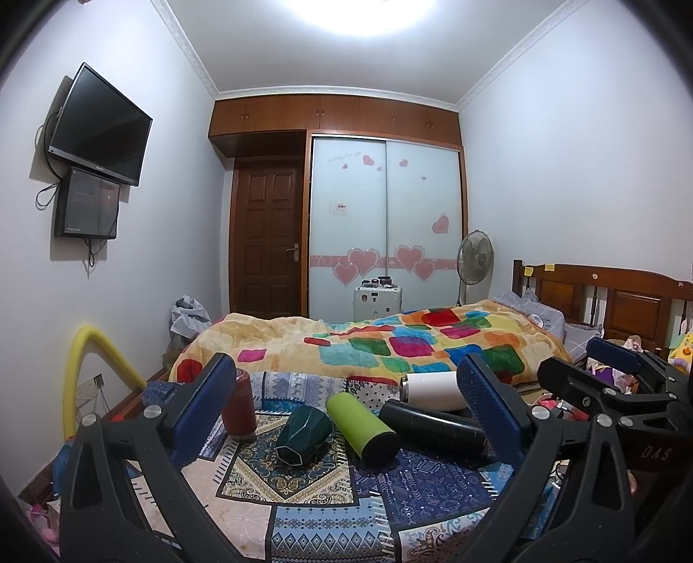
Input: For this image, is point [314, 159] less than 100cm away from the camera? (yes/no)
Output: No
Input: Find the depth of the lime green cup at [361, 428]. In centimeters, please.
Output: 34.4cm or so.
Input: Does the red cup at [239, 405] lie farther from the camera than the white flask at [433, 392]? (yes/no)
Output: No
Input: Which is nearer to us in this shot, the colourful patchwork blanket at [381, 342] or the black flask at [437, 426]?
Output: The black flask, it seems.
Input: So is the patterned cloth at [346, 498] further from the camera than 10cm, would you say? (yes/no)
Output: Yes
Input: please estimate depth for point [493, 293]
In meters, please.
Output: The camera is 1.958m from point [493, 293].
